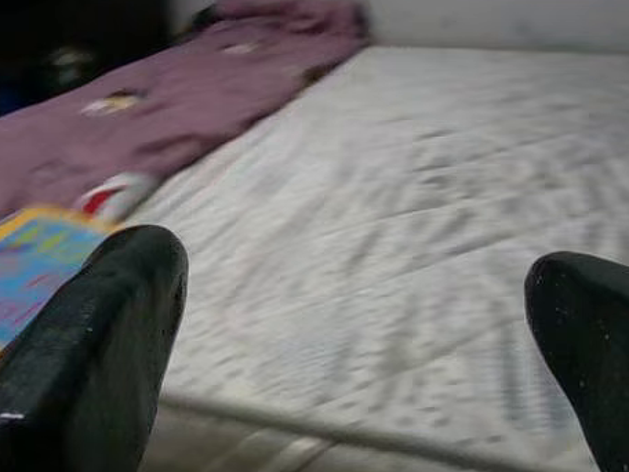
Query: If you measured from the camera, how much farther would the surface at column 595, row 206 be than the surface at column 530, row 407?
Result: 24.3cm.
Query: From where this photo was taken, how far away is the surface at column 159, row 471?
Result: 35.1cm.
Query: How far does the surface at column 233, row 330 lie from the point of view of this shot?
Result: 41.7cm.
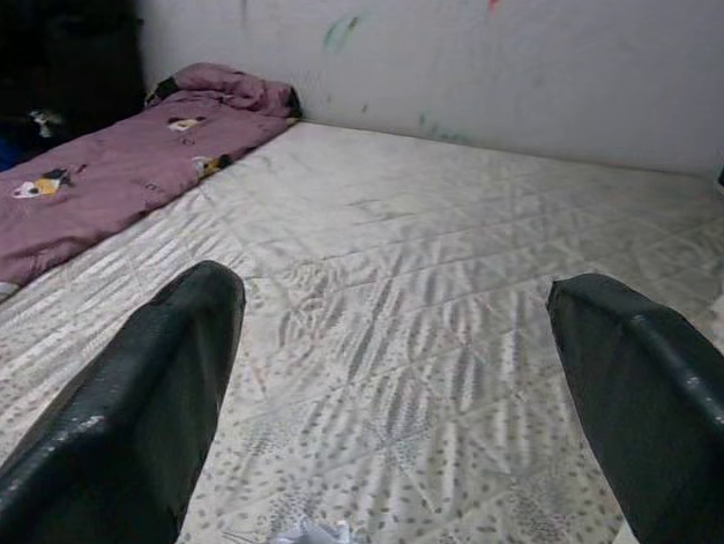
Query: If you measured from the camera, how much farther would the surface at column 66, row 237 be than the surface at column 402, row 374?
Result: 19.8cm.
Query: From where this photo was taken, how far away is the surface at column 338, row 349?
Result: 64.9cm.
Query: How far does the surface at column 208, row 367 lie from the point of view of this shot?
Result: 8.2cm.
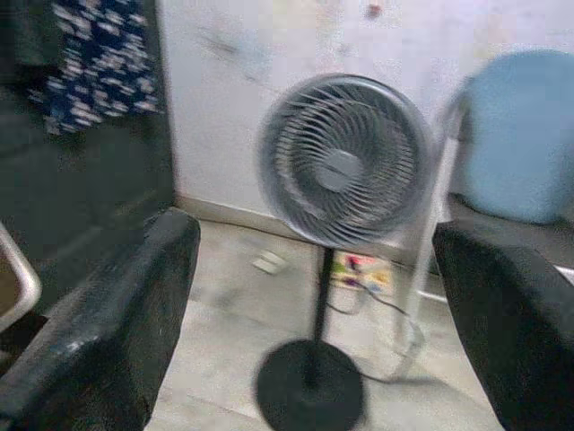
Query: If you measured from the camera, how much farther would the surface at column 140, row 98 be than the surface at column 74, row 19?
Result: 22.1cm.
Query: From where this photo was taken, how far away is the surface at column 404, row 34?
Result: 104.5cm.
Query: How far does the surface at column 266, row 263 lie from the point of view of this shot?
Result: 132.0cm.
